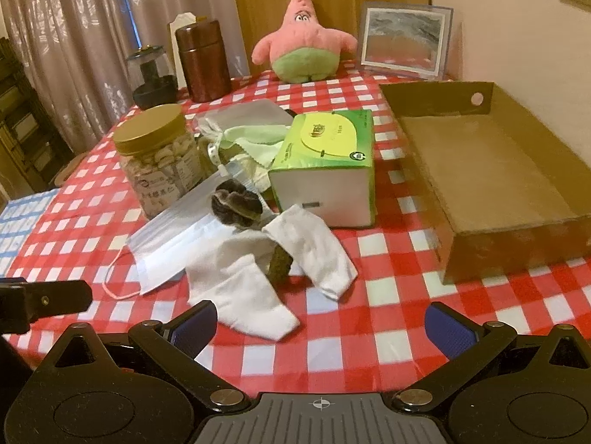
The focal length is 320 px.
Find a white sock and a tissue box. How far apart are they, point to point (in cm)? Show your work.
White sock: at (301, 233), depth ≈ 29.3 cm
Tissue box: at (322, 170), depth ≈ 29.5 cm
Gap in the image plane ≈ 6.1 cm
Depth gap = 29.5 − 29.3 = 0.2 cm
Total distance = √(gap in the image plane² + depth gap²) = √(6.1² + 0.2²) = 6.1 cm
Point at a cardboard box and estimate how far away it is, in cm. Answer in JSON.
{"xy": [509, 199], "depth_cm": 34.4}
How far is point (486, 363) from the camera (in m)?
0.071
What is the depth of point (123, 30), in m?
1.304
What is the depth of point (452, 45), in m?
0.622
